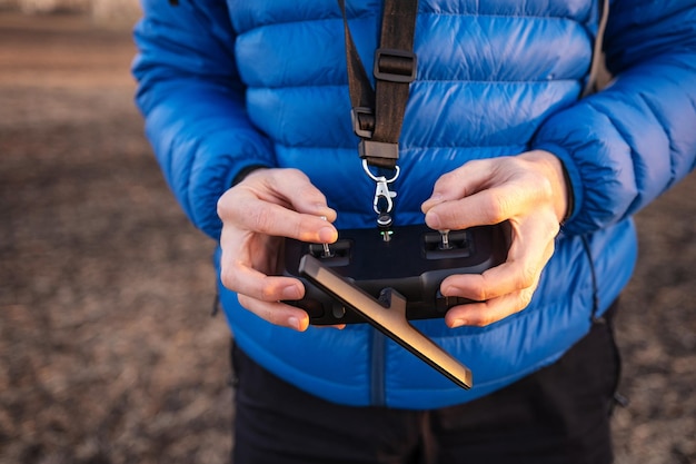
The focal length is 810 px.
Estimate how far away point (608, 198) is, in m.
0.670
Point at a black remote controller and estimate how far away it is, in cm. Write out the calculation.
Pixel: (394, 267)
Endpoints: (287, 274), (505, 252)
Size in pixels = sqrt((505 - 287)^2 + (274 - 252)^2) = 219 px
Real size: about 16.4 cm
Depth = focal length * real size / size in pixels = 810 * 16.4 / 219 = 60.7 cm
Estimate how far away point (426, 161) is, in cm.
69.2
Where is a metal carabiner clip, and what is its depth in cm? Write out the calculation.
Pixel: (381, 189)
Endpoints: (366, 160), (388, 211)
Size in pixels = sqrt((388 - 366)^2 + (211 - 160)^2) = 56 px
Real size: about 4.4 cm
Depth = focal length * real size / size in pixels = 810 * 4.4 / 56 = 63.6 cm
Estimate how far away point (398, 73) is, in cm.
62.5
